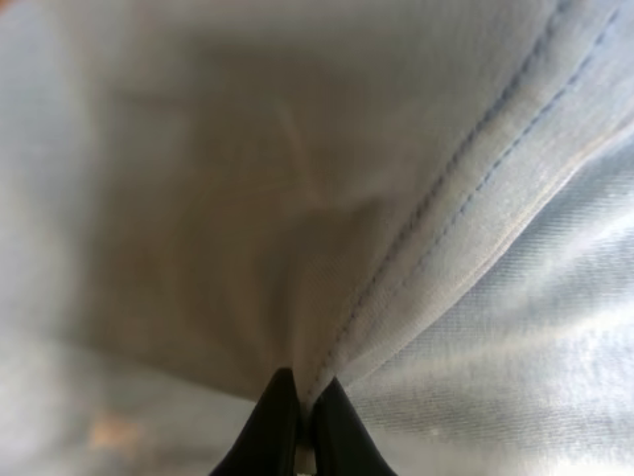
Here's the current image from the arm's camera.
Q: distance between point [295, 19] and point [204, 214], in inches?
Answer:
1.7 in.
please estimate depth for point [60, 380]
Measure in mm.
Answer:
108 mm.
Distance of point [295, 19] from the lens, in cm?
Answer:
8.1 cm.
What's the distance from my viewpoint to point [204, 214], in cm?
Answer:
9.3 cm.
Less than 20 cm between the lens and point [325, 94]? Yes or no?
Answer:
Yes.
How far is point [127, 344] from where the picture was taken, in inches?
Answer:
4.1 in.
